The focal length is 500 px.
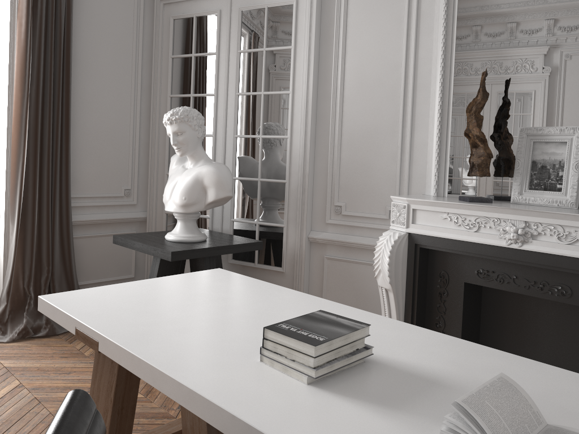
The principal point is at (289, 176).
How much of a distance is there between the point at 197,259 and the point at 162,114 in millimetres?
1516

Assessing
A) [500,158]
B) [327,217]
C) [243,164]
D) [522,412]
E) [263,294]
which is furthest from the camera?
[243,164]

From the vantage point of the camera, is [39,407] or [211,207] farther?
[211,207]

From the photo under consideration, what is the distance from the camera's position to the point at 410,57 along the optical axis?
335 centimetres

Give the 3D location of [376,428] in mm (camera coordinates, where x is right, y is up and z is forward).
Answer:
(191, -551, 1094)

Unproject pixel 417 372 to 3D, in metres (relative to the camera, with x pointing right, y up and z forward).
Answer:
(0.36, -0.55, 1.40)

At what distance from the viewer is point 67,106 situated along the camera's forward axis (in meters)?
3.81

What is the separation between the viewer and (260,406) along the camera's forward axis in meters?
1.17

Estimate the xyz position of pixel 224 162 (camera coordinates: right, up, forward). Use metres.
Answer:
(-0.52, 0.11, 4.01)

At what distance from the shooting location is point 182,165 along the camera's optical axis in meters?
3.54

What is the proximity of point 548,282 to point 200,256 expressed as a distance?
1.98 metres

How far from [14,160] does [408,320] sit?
9.56 ft

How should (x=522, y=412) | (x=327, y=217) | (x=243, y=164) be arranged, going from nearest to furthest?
(x=522, y=412) → (x=327, y=217) → (x=243, y=164)

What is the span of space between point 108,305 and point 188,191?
1.46 meters

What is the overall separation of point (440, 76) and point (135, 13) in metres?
2.67

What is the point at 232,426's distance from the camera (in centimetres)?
113

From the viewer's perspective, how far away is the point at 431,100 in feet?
10.7

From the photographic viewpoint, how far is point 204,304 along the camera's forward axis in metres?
1.95

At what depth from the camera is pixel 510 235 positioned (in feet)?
8.13

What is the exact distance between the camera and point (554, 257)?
236 cm

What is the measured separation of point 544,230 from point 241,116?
2338mm

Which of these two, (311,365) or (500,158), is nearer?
(311,365)

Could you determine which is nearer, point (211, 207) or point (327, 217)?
point (211, 207)
